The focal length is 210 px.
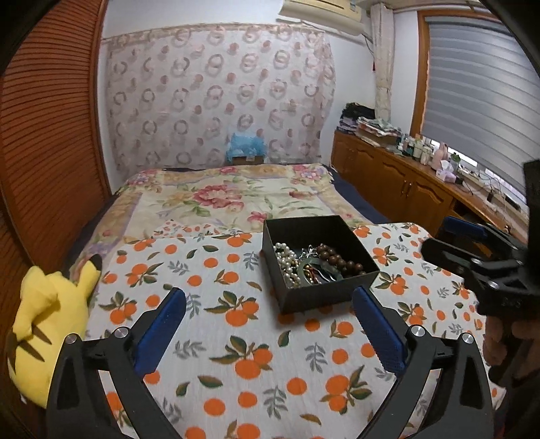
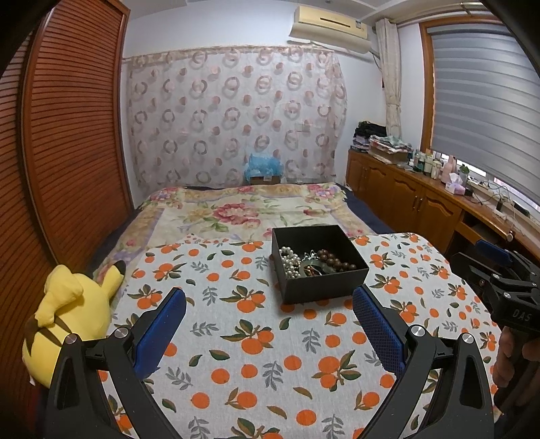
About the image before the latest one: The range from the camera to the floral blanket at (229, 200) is 41.1 inches.
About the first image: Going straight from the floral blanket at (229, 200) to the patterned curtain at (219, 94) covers 49.9 inches.
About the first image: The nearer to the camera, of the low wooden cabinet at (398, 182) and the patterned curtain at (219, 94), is the low wooden cabinet.
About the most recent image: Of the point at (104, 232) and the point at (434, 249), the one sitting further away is the point at (104, 232).
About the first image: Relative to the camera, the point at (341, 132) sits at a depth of 78.1 inches.
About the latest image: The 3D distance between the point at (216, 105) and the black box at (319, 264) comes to 77.2 inches.
